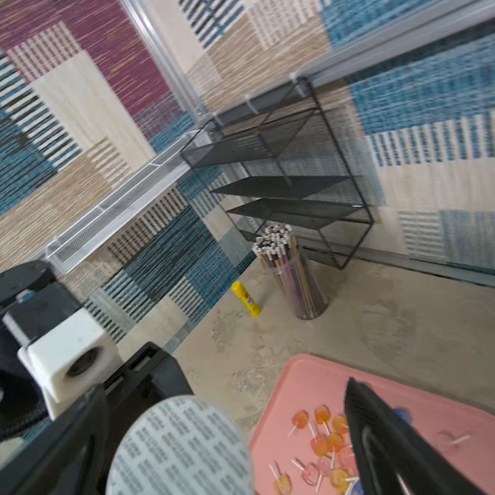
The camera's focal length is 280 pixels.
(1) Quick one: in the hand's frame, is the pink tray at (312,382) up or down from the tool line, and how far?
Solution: The TCP, moving up or down in the gripper's frame to center on the pink tray at (312,382), needs to go 32.5cm down.
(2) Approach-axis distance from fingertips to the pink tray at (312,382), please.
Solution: The pink tray at (312,382) lies ahead of the gripper tips, along the gripper axis, by 27.0cm.
